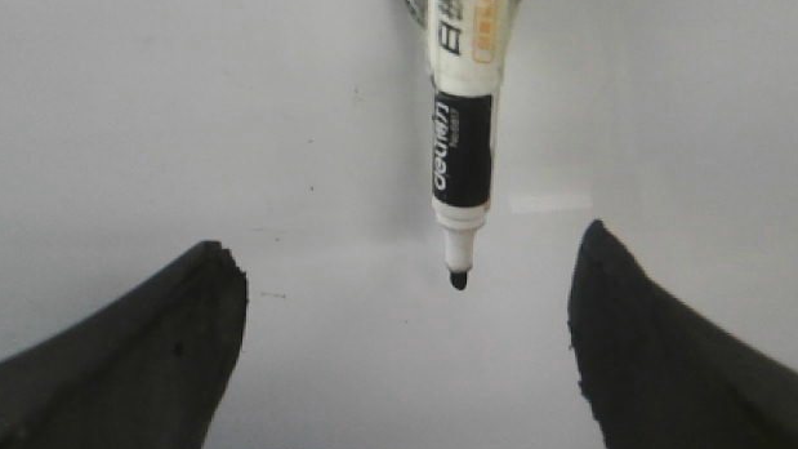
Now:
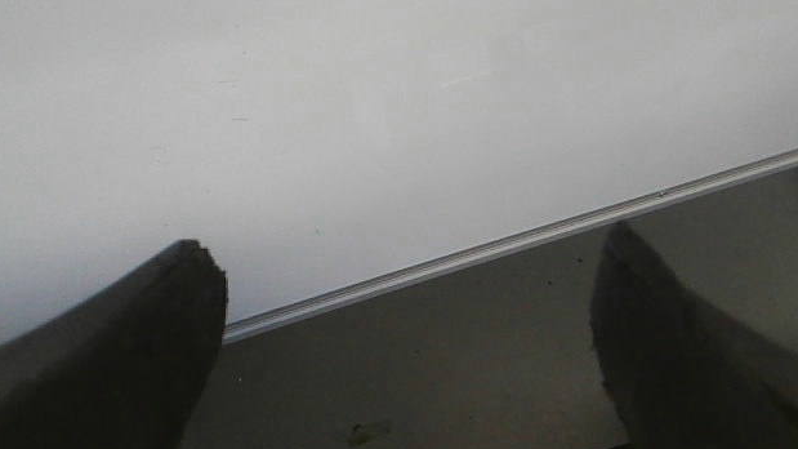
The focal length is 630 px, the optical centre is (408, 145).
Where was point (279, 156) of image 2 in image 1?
[328, 356]
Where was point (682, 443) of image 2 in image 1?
on the gripper
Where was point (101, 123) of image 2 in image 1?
[38, 254]
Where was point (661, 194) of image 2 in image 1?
out of view
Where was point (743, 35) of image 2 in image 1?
out of view
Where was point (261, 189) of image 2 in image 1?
[284, 399]
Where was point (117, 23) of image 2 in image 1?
[102, 93]
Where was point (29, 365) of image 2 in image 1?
on the gripper
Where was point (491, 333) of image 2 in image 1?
out of view
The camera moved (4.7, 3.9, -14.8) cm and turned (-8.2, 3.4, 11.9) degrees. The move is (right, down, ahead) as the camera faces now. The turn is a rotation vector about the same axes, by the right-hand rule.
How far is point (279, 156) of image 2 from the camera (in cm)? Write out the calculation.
In image 1: (328, 356)
Lens distortion: small
Corrected for the turn = (328, 356) rotated by (8.2, -3.4, -11.9) degrees = (329, 277)
Disparity in y = 277 - 156 = 121 px
Pixels from centre = 277 - 145 = 132 px
Depth = (focal length * move down - pixels from centre * move ahead) / disparity = (630 * 3.9 - 132 * (-14.8)) / 121 = (2457 - (-1953.6)) / 121 = 4410.6 / 121 = 36.5 cm
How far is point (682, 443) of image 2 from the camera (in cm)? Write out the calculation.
In image 1: it moves with the camera, so can't triangulate
Depth by eye ~ 8.3 cm
